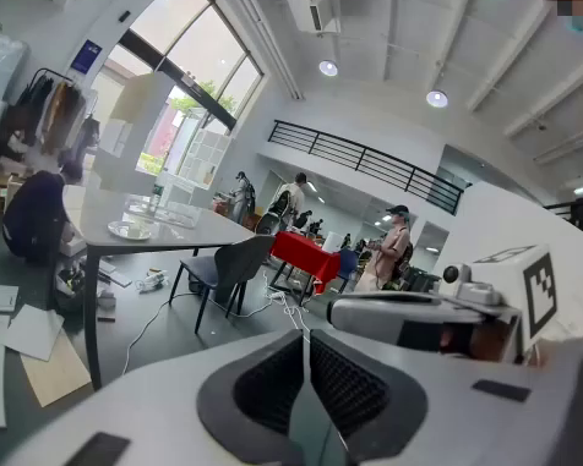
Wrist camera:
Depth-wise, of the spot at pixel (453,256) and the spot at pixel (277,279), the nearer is the spot at pixel (277,279).
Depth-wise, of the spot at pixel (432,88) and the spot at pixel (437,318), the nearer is the spot at pixel (437,318).
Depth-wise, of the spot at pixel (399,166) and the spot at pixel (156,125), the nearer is the spot at pixel (156,125).
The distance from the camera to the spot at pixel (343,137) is 5.08 metres.
